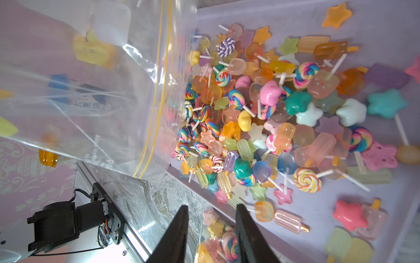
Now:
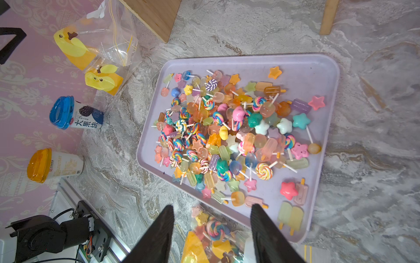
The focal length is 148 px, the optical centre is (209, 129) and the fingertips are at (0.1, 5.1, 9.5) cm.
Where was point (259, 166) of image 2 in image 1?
[299, 172]
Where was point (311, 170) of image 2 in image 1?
[396, 188]
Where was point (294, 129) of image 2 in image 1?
[371, 118]
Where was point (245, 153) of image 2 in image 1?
[277, 151]
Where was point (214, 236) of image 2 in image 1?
[232, 260]
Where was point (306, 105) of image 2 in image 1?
[400, 75]
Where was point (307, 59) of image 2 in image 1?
out of view
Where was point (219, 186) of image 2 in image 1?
[238, 192]
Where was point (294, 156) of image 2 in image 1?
[367, 165]
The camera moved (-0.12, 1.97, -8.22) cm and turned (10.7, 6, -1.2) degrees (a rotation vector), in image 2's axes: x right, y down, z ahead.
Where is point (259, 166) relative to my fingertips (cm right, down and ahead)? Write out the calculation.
In image 1: (299, 172)
Lens distortion: small
With the camera's turn undone = (299, 172) rotated by (-10.7, -6, 1.2) degrees = (283, 202)
Parallax in y = 202 − 166 = 36 px
Pixels from centre = 202 − 129 = 73 px
Depth = (focal length × move down − pixels from centre × move ahead) / parallax = (148 × 1.97 − 73 × (-8.22)) / 36 = (291.56 − (-600.06)) / 36 = 891.62 / 36 = 24.8 cm
Right of the camera ≈ 8.3 cm
Down from the camera ≈ 5.8 cm
From the fingertips = (right, down, depth) − fingertips = (8.3, 5.8, 24.8) − (0.1, 5.1, 9.5) = (8.2, 0.7, 15.3) cm
If I closed now, would that point be between the fingertips? no
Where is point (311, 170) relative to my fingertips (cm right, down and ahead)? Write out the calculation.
In image 1: (396, 188)
Lens distortion: small
With the camera's turn undone = (396, 188) rotated by (-10.7, -6, 1.2) degrees = (373, 217)
Parallax in x = 373 − 311 = 62 px
Pixels from centre = 373 − 209 = 164 px
Depth = (focal length × move right − pixels from centre × move ahead) / parallax = (148 × (-0.12) − 164 × (-8.22)) / 62 = (-17.76 − (-1348.08)) / 62 = 1330.32 / 62 = 21.5 cm
Right of the camera ≈ 14.7 cm
Down from the camera ≈ 5.6 cm
From the fingertips = (right, down, depth) − fingertips = (14.7, 5.6, 21.5) − (0.1, 5.1, 9.5) = (14.6, 0.5, 12.0) cm
If I closed now, would that point be between the fingertips? no
